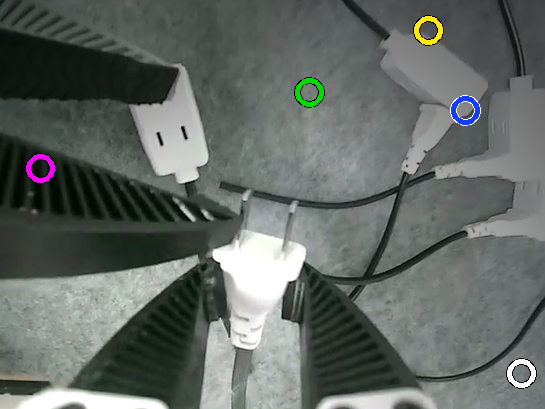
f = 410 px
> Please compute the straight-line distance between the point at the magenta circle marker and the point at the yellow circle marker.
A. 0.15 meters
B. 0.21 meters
B
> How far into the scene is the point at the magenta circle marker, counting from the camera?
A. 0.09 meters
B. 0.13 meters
A
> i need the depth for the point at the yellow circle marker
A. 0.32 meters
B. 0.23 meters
B
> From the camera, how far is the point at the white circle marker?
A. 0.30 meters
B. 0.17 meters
A
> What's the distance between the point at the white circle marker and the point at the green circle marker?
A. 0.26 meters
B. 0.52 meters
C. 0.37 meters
A
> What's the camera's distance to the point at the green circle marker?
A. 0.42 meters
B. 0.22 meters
B
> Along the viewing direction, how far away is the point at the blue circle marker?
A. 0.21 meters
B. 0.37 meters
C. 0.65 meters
A
